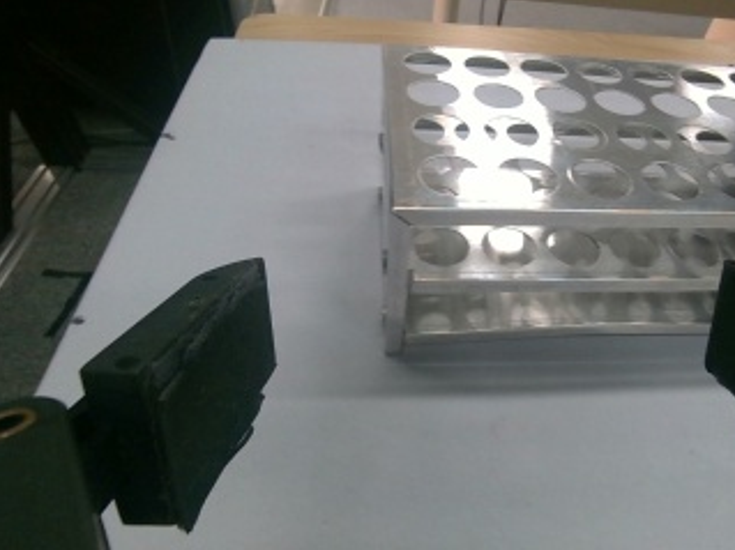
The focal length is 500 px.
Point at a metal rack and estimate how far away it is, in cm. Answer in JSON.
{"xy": [590, 176], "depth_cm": 15.5}
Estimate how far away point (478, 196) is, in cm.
14.2
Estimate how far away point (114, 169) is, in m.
1.28
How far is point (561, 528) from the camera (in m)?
0.15
